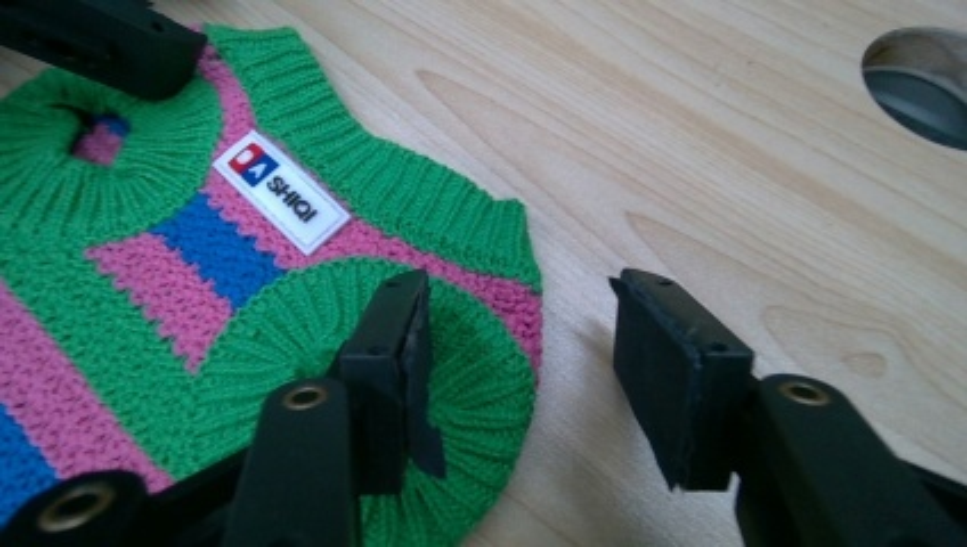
Q: How wide should I open the fingers to get around the small white label, in centimeters?
A: 1.3
Q: Give an estimate of the distance between the small white label at (272, 183) and the knit at (172, 311). I need it in centimeters.
A: 3.4
Q: How far is the small white label from where the picture was taken, in centimeters?
A: 11.1
